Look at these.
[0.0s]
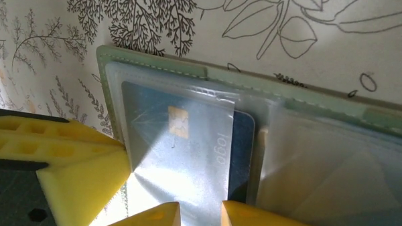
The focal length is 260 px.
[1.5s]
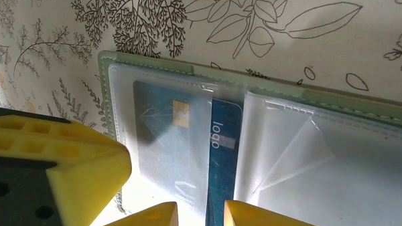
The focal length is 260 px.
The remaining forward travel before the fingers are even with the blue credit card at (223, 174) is 2.1cm.
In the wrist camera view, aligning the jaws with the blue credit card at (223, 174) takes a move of 1.0cm right and 0.1cm up.
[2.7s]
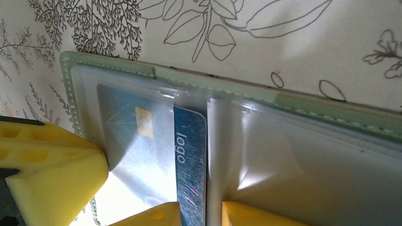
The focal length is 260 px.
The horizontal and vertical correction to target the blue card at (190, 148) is 0.4cm left and 2.4cm up.
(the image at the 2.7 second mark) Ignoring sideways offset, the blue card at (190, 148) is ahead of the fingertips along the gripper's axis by 0.6cm.
